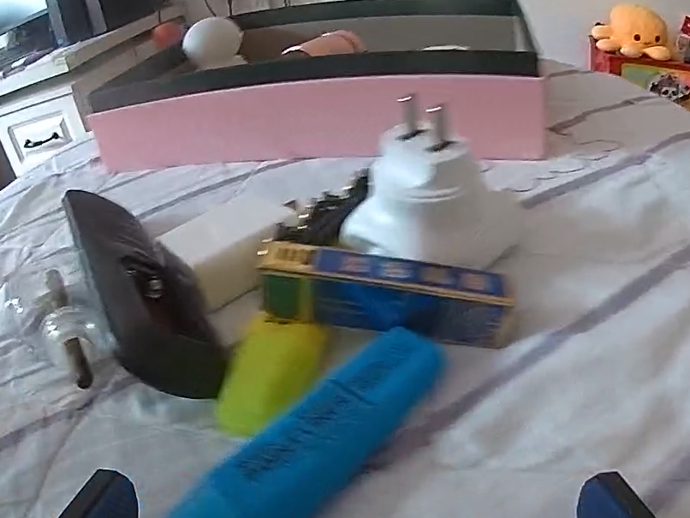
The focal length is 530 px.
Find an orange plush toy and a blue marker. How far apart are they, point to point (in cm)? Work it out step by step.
Orange plush toy: at (637, 29), depth ≈ 90.9 cm
Blue marker: at (270, 489), depth ≈ 11.9 cm
Difference in the image plane ≈ 95.5 cm
Depth difference = 90.9 - 11.9 = 79.0 cm
Total distance = sqrt(difference in the image plane^2 + depth difference^2) = sqrt(95.5^2 + 79.0^2) = 123.9 cm
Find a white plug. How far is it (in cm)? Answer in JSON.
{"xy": [432, 206], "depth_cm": 16.5}
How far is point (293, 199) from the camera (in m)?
0.25
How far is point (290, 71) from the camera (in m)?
0.26
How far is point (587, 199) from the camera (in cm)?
21.8
